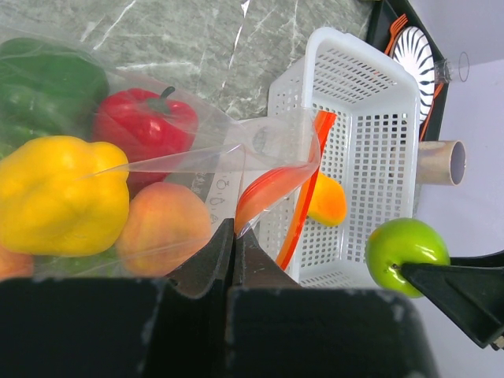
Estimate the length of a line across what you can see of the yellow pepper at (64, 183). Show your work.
Actual span: about 7.6 cm
Edge pixels: (64, 136), (64, 256)
Span in the image = 256 - 136 = 120 px
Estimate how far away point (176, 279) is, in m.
0.08
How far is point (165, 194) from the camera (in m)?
0.23
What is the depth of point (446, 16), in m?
0.67
